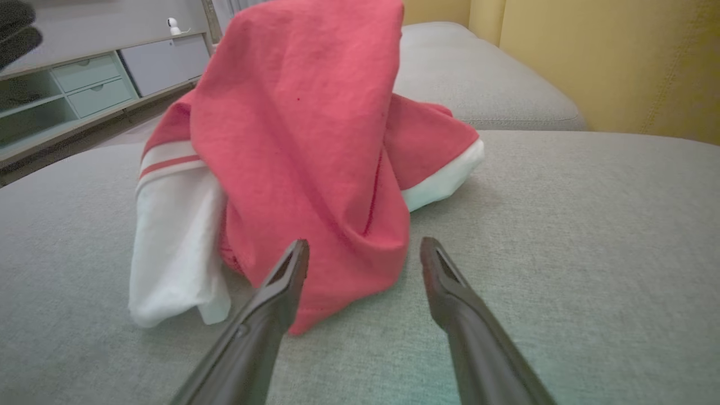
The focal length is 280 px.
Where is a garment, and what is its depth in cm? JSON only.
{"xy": [304, 147], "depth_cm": 14.0}
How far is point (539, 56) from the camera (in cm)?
78.3
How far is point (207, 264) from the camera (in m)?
0.151
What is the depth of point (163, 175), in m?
0.156
